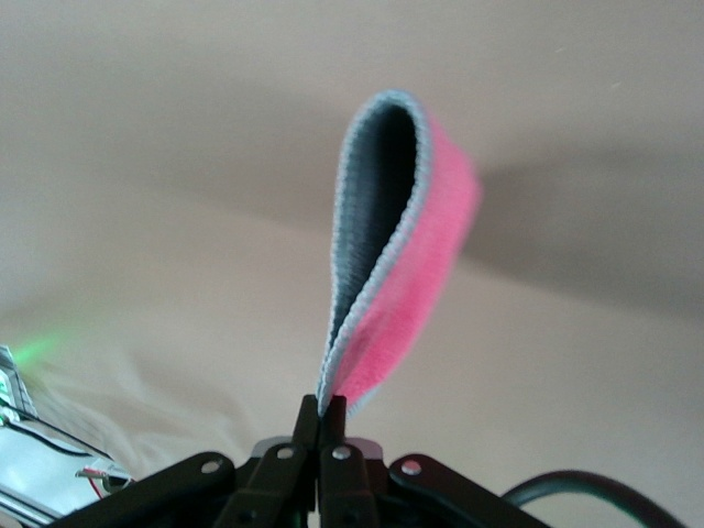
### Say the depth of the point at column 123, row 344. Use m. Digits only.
0.686

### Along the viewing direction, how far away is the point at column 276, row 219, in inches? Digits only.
18.6

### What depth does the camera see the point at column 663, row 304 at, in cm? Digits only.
37.7

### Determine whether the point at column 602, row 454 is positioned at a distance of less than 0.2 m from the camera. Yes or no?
No

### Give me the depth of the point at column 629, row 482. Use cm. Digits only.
48.2

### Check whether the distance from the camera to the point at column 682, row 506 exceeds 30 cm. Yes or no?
Yes

